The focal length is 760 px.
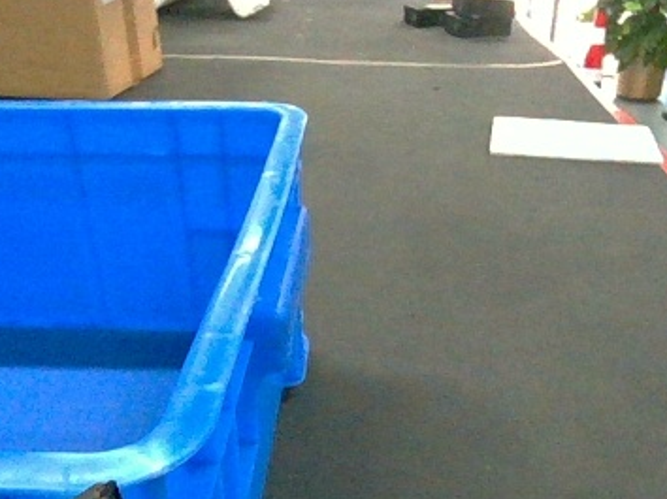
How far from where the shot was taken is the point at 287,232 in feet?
1.221

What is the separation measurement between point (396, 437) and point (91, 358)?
0.684 feet

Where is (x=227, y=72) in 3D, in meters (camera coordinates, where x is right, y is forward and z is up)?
(-0.192, 1.411, 0.317)

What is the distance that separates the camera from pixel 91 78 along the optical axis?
1.186 metres

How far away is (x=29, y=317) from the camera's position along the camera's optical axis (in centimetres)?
52.7

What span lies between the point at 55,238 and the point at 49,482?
0.345 metres

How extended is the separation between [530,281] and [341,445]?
0.940 feet

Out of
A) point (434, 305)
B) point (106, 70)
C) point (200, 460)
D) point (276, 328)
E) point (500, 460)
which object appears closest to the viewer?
point (200, 460)

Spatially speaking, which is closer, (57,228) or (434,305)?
(57,228)

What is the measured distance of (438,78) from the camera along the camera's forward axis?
1391mm

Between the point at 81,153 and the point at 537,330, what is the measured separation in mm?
349

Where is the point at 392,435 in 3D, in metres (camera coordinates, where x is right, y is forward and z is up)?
(0.036, 0.452, -0.115)

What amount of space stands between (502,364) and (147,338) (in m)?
0.249

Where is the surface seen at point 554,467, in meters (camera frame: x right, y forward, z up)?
(0.129, 0.426, -0.128)

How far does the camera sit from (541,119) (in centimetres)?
113.0

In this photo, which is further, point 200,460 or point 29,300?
point 29,300

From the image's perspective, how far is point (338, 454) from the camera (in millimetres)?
434

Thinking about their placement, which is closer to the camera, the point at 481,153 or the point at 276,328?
the point at 276,328

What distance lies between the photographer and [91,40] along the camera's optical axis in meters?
1.159

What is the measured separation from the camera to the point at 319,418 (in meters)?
0.464

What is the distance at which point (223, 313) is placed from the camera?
0.829ft

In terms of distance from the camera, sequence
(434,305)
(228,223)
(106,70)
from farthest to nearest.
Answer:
1. (106,70)
2. (434,305)
3. (228,223)

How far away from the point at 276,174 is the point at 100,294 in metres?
0.208
